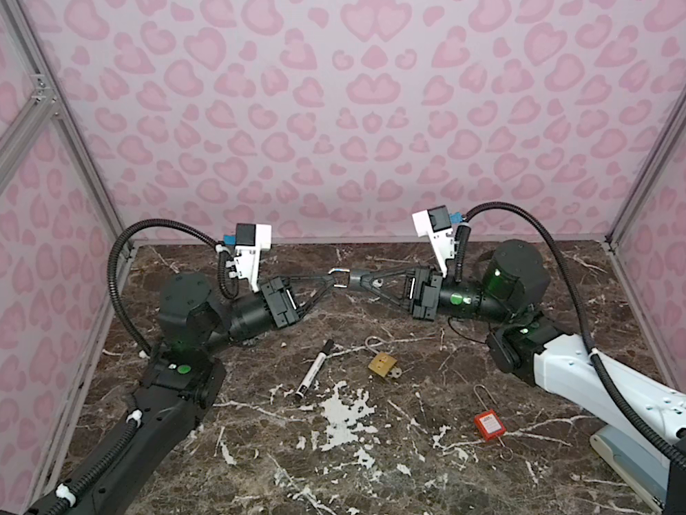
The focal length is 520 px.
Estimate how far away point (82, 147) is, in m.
1.041
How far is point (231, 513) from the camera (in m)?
0.839
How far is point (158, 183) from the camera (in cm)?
114.8
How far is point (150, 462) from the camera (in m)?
0.521
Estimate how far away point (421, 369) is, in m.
1.008
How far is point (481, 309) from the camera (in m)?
0.666
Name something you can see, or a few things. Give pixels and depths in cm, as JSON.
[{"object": "brass padlock", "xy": [383, 363], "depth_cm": 100.1}, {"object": "red padlock", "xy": [489, 424], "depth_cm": 92.0}]
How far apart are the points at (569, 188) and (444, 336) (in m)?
0.447
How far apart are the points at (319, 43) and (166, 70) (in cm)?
28.6
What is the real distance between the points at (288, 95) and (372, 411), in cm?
62.0
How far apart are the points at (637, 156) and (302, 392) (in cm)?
85.6
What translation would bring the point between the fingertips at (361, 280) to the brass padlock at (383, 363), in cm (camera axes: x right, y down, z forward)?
5.2, 15.9, 30.1
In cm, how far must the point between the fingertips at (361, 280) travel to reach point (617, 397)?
33.4
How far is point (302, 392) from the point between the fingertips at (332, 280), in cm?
34.2
